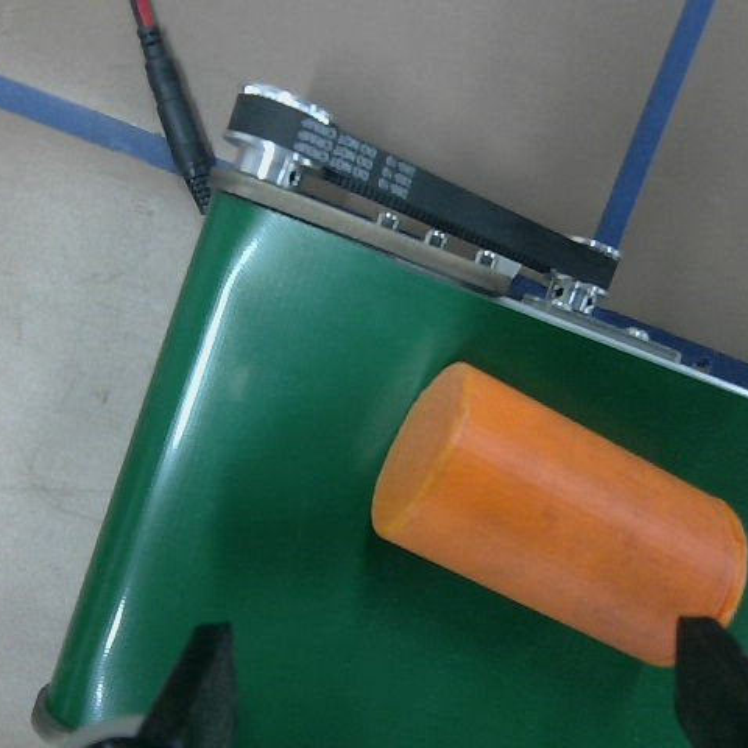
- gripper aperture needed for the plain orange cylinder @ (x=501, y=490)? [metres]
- 0.043 metres
